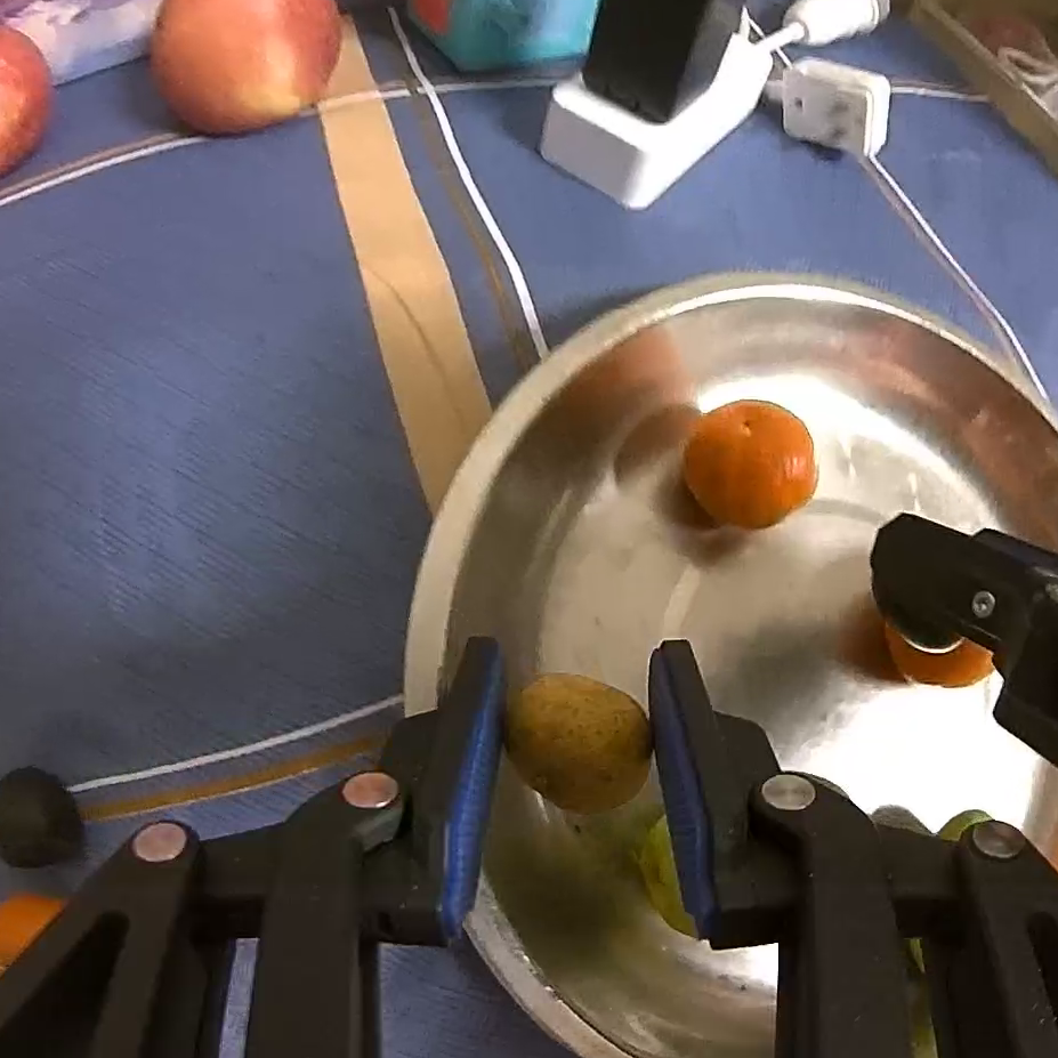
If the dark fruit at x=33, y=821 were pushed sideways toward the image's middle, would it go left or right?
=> Right.
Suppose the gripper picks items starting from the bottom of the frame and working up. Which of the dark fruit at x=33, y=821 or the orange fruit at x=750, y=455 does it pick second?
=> The orange fruit.
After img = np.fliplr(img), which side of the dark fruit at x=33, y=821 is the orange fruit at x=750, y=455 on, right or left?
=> Left.
